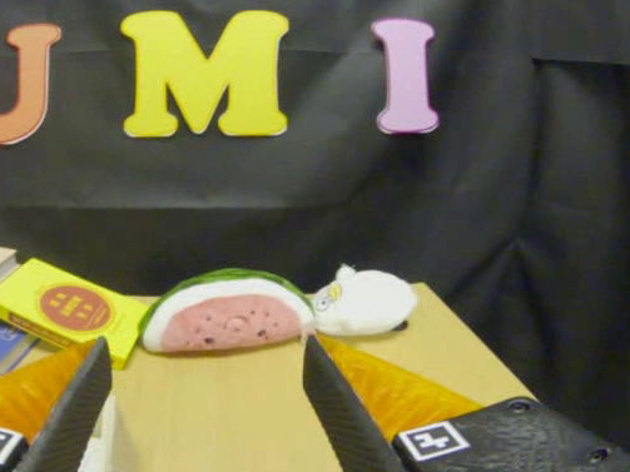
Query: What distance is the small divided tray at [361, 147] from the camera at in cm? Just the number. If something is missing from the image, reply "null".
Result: null
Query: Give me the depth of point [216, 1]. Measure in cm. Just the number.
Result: 69.9
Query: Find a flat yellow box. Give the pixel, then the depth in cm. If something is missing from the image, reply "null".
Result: [63, 308], 57.0 centimeters
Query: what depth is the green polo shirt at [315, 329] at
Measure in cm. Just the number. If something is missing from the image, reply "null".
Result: null
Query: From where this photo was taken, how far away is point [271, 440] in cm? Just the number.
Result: 47.8
